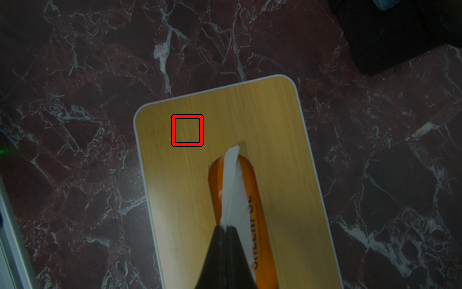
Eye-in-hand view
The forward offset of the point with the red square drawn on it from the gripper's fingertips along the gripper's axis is 5.2 cm.
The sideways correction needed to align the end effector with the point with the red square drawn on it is 3.1 cm to the left.
